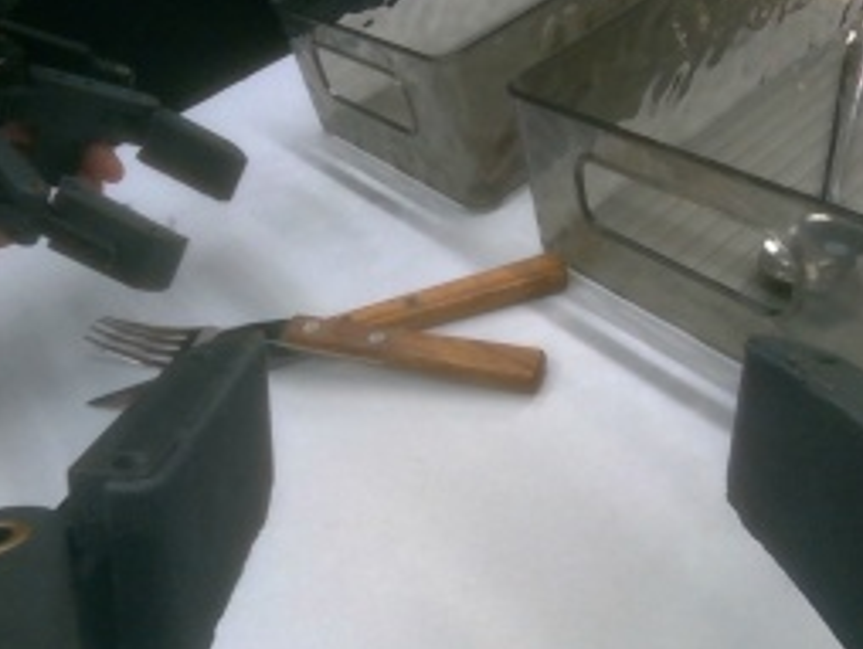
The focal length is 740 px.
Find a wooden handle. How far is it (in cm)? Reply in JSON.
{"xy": [463, 358], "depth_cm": 26.1}
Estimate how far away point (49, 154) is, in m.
0.285
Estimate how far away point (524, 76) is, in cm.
26.1
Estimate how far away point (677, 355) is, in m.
0.256
